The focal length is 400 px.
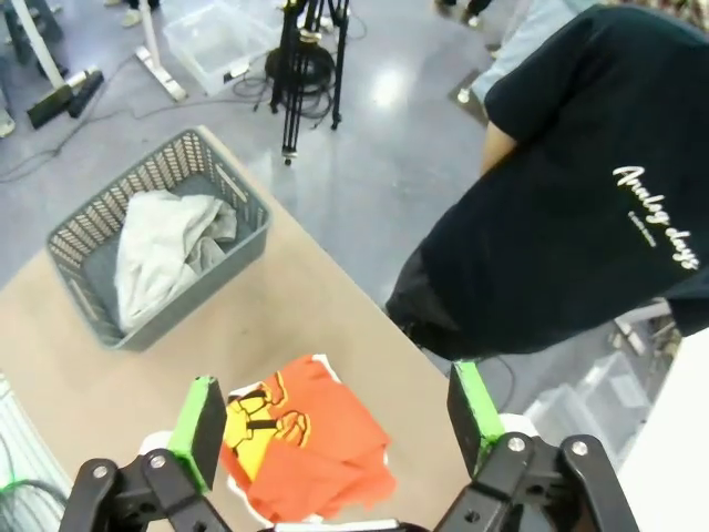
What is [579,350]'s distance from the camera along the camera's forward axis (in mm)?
1700

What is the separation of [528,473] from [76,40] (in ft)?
9.150

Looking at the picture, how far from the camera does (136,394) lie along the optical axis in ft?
1.820

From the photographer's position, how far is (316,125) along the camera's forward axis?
5.855ft

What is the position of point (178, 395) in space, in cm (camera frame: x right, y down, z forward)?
(-27.3, 18.5, 56.8)

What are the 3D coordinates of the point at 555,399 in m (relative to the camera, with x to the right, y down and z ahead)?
(0.843, 0.516, 1.492)

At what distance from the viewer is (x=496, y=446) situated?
92 mm

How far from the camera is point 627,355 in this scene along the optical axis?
1769 millimetres

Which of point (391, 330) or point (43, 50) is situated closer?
point (391, 330)

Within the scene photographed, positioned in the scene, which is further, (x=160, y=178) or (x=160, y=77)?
(x=160, y=77)

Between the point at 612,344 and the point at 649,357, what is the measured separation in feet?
1.189

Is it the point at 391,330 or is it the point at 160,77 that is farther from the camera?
the point at 160,77

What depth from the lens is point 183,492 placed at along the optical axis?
0.079 meters

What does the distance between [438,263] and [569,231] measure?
0.309 metres

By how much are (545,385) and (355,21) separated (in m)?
2.229

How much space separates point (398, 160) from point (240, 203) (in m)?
1.318

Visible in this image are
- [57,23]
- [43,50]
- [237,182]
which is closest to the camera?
[237,182]

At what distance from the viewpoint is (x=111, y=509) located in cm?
7.5

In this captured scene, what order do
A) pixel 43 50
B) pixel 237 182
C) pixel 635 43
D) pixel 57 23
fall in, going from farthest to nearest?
pixel 57 23 → pixel 43 50 → pixel 237 182 → pixel 635 43

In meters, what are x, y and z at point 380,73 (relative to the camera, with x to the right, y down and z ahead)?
(0.139, -1.083, 1.967)

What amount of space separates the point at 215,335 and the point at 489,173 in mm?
498

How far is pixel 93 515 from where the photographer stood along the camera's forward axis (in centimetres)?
6.6

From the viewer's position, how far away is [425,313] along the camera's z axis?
0.863 metres
